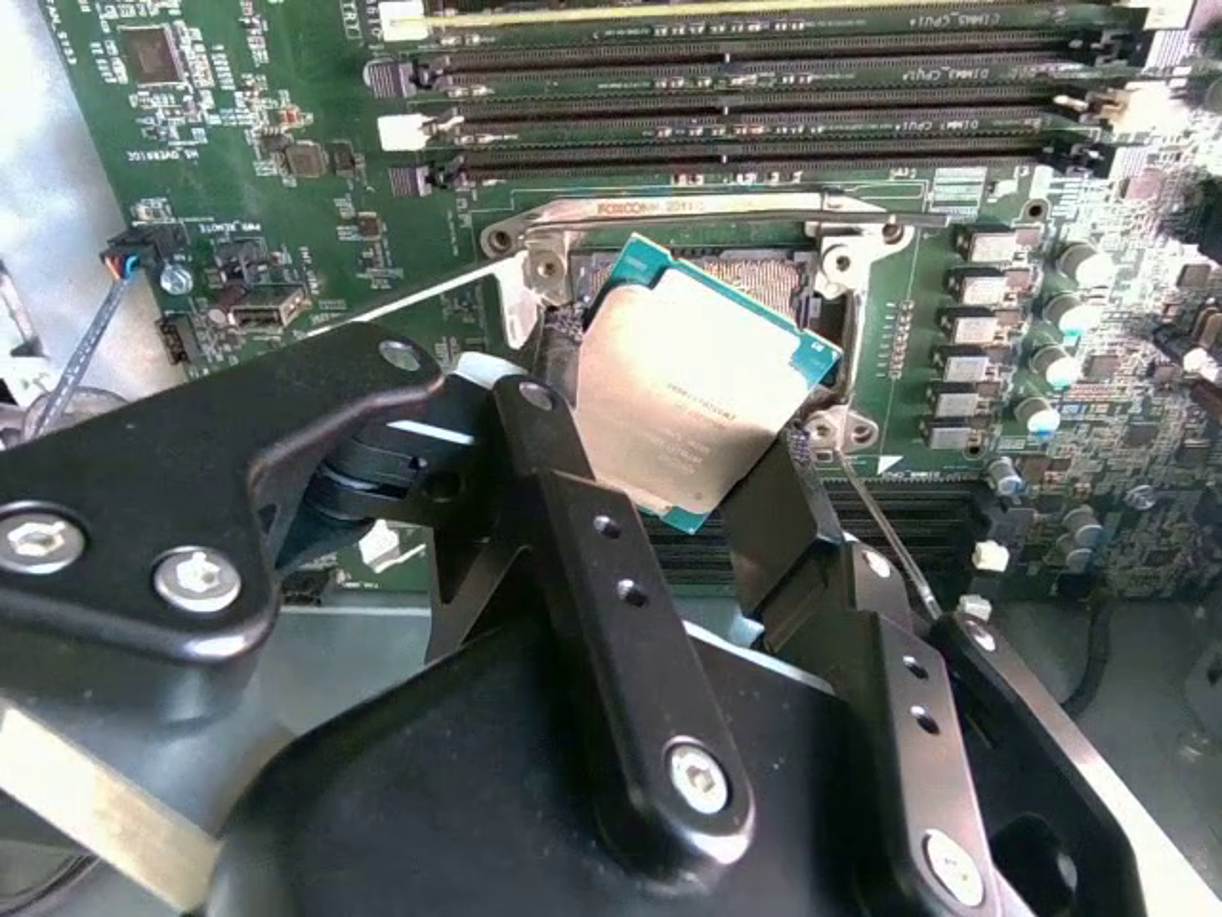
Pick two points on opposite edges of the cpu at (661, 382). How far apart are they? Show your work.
Actual size ≈ 4.3 cm
Opposite edges: (581, 336), (768, 444)
Size in the image = √((768 - 581)² + (444 - 336)²) = 216 px
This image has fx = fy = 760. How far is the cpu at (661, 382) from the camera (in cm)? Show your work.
Distance from the camera = focal length · actual size / size in the image = 760 · 4.3 / 216 = 15.1 cm
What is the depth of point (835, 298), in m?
0.19
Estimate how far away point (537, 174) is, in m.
0.17
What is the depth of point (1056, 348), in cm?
18.7
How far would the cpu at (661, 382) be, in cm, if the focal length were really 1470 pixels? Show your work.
Distance from the camera = focal length · actual size / size in the image = 1470 · 4.3 / 216 = 29.3 cm
